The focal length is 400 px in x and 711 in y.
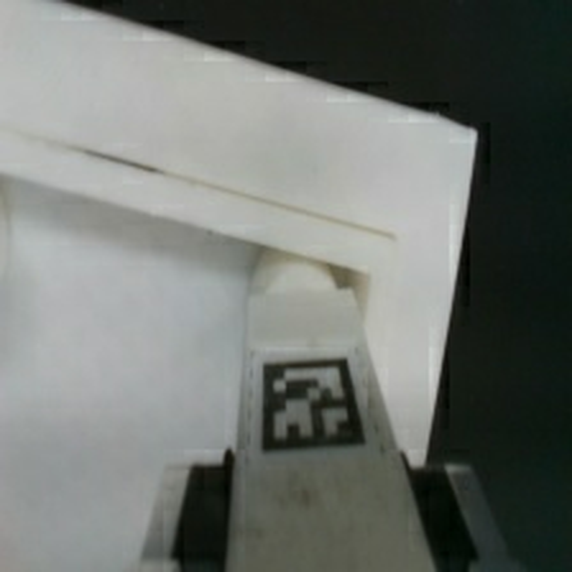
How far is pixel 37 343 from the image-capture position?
147mm

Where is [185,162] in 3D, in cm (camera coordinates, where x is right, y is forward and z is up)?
(-3.0, 11.4, 1.9)

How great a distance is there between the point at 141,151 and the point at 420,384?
0.09 metres

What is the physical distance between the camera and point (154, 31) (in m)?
0.11

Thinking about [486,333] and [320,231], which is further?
[486,333]

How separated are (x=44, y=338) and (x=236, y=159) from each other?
0.09 meters

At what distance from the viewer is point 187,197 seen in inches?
4.55

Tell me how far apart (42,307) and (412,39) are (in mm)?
140

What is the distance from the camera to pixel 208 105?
111 mm

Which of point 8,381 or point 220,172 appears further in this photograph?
point 8,381

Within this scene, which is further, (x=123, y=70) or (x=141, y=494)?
(x=141, y=494)

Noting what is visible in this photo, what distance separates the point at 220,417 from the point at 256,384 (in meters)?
0.08

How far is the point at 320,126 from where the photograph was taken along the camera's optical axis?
115 millimetres

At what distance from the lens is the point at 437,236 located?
123 millimetres

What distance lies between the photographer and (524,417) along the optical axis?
0.551 feet

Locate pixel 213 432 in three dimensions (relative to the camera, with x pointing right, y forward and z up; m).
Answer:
(-0.030, 0.158, -0.033)

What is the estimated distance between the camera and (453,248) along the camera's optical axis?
4.86 inches

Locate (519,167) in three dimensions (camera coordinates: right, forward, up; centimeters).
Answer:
(8.4, 14.9, 2.4)

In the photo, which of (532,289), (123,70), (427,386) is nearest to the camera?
(123,70)

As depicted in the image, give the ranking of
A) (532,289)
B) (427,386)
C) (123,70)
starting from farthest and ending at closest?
(532,289), (427,386), (123,70)

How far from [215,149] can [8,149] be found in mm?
56

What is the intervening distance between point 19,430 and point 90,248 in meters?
0.05

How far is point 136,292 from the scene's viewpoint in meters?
0.15
